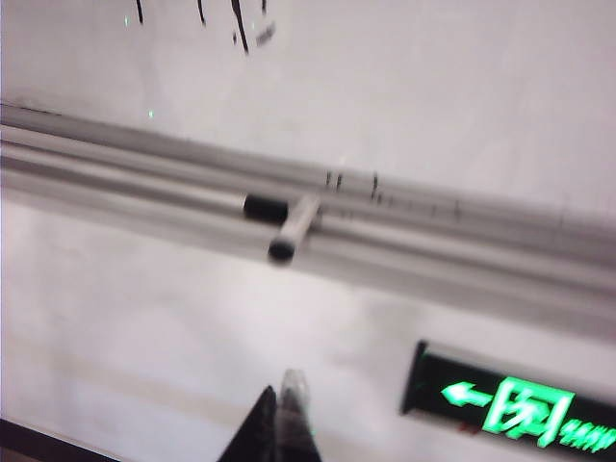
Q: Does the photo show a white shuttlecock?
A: No
Q: Please tell me the depth of the marker near (294, 226) as seen from the camera. Measure in mm. If it isn't there, say 'skip'.
A: 275 mm
Q: What's the z-distance of the spot at (258, 29) from the camera in mm?
A: 309 mm
Q: Give the depth of the black cap near (267, 206) relative to the camera. Measure in mm. If it isn't there, say 'skip'.
A: 334 mm
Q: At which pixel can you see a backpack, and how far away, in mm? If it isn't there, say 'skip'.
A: skip
Q: Locate a can and estimate the distance from the camera (mm). If it isn't there, say 'skip'.
A: skip
Q: In this picture, how far from the camera is the tray near (481, 242) in mm? If it isn't there, say 'skip'.
A: 320 mm
Q: depth of the spot at (64, 414)
Measure in mm.
A: 628 mm
